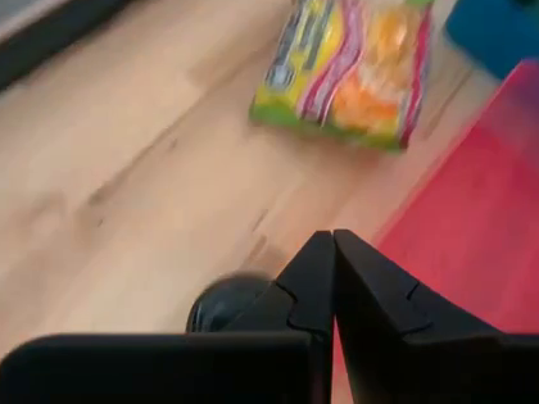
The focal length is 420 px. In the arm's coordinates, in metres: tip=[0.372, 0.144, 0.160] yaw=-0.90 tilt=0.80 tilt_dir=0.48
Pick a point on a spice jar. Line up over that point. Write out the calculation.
Spice jar: at (229, 305)
Where the gripper would land: (265, 320)
Offset right in the image ≈ -0.026 m
Offset up in the image ≈ -0.005 m (measured parallel to the ground, though from here the point appears above the landing spot)
Image right, in the arm's axes = (cos(yaw), sin(yaw)) = (cos(-0.90), sin(-0.90)) = (0.622, -0.783)
Image up, in the arm's axes = (-sin(yaw), cos(yaw)) = (0.783, 0.622)
Move = offset right * image right + offset up * image up = -0.026 * (0.622, -0.783) + (-0.005) * (0.783, 0.622) = (-0.020, 0.017) m
Goal = tip + move = (0.372, 0.144) + (-0.020, 0.017) = (0.352, 0.161) m
Distance to move = sqrt((-0.020)^2 + 0.017^2) = 0.026 m
Already lined up (within 0.02 m)? 0.026 >= 0.02, so no
